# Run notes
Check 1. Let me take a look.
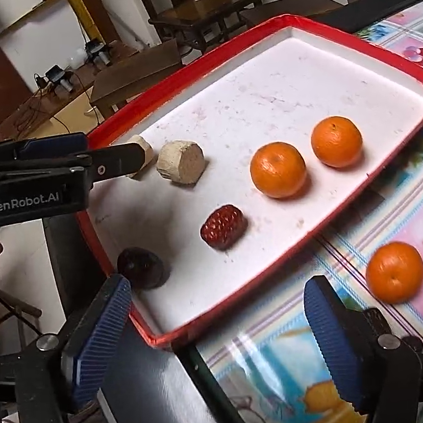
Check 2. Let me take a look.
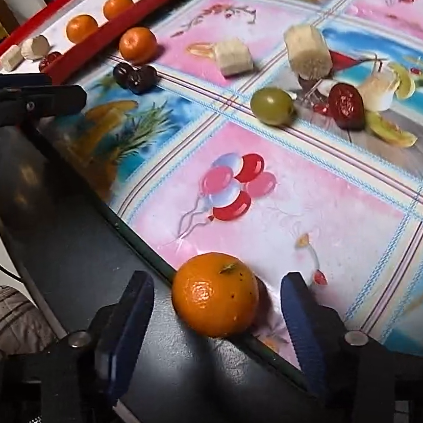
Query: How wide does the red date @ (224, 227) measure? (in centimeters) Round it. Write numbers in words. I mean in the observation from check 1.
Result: three centimetres
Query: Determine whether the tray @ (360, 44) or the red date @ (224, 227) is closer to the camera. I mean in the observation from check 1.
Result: the red date
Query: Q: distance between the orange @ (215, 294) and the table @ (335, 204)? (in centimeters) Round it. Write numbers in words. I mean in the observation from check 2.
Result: eight centimetres
